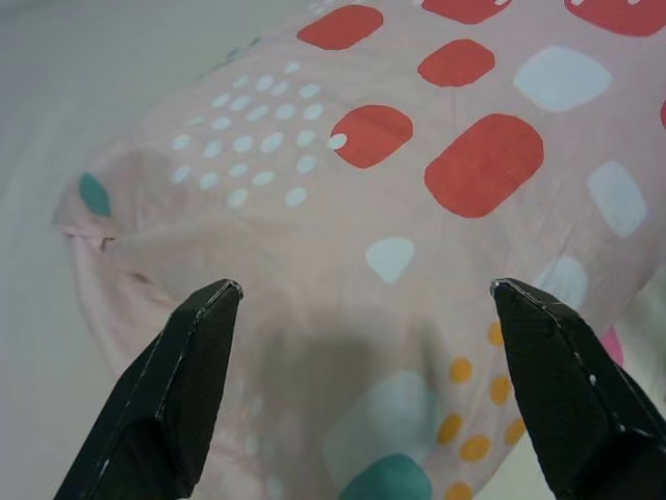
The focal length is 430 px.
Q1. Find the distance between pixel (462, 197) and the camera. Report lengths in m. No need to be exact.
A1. 0.24 m.

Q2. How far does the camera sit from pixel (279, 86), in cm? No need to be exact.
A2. 30 cm.

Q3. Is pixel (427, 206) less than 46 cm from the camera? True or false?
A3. True.

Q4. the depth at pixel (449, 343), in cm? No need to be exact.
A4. 22 cm.

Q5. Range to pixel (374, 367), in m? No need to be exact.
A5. 0.22 m.

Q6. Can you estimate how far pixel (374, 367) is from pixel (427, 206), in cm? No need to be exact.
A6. 9 cm.

